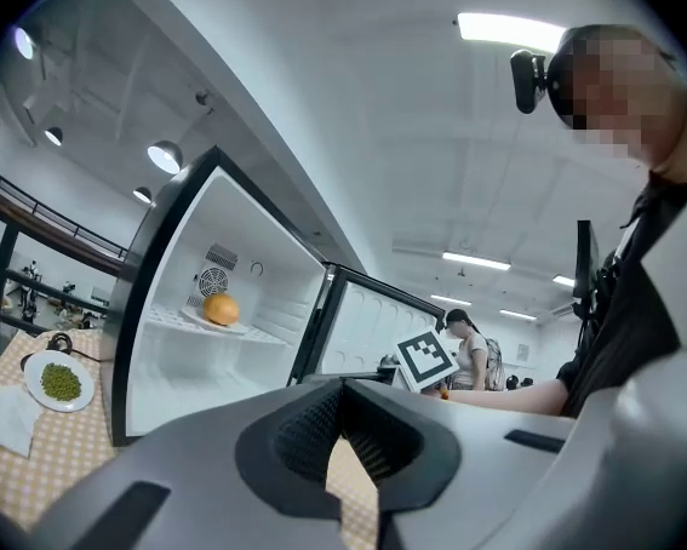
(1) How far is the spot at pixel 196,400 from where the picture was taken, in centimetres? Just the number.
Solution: 28.3
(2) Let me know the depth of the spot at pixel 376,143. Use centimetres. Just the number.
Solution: 239.2
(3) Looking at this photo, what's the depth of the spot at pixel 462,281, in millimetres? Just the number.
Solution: 4720
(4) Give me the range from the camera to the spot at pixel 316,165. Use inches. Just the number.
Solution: 61.1
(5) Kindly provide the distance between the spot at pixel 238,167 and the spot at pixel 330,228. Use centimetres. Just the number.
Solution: 197.5
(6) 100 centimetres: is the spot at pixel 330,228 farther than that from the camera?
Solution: Yes.
